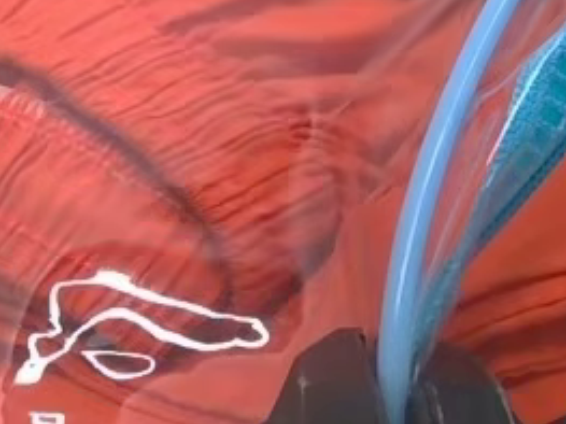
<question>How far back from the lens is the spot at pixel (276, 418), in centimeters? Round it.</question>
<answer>7 cm</answer>
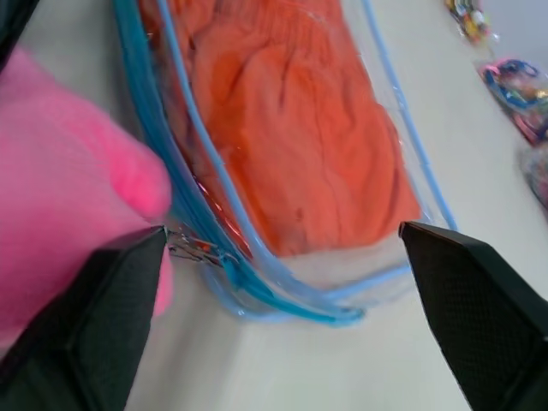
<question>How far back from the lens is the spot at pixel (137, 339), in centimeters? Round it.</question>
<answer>8 cm</answer>
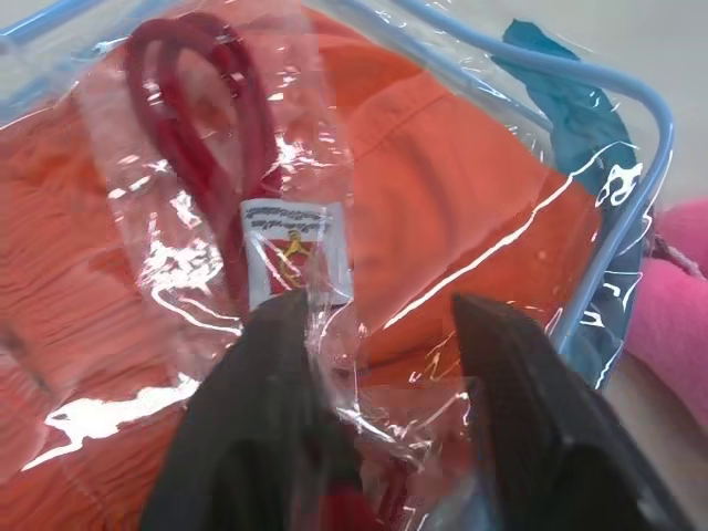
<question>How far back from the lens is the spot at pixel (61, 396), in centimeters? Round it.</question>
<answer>10 cm</answer>
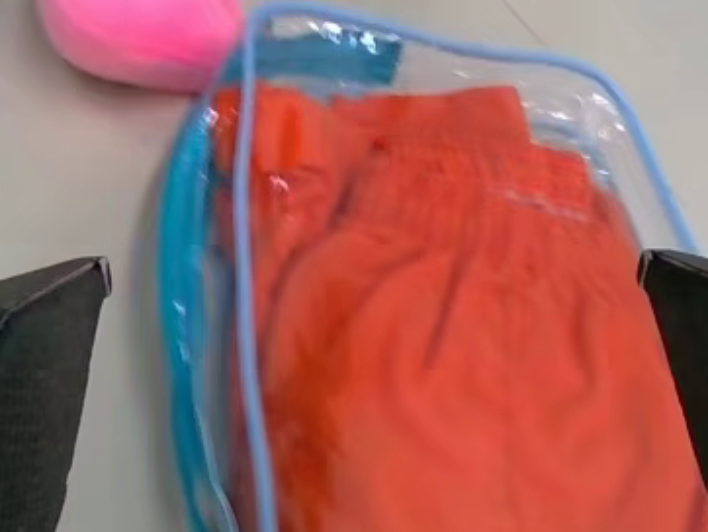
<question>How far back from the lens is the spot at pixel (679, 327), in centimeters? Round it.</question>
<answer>9 cm</answer>
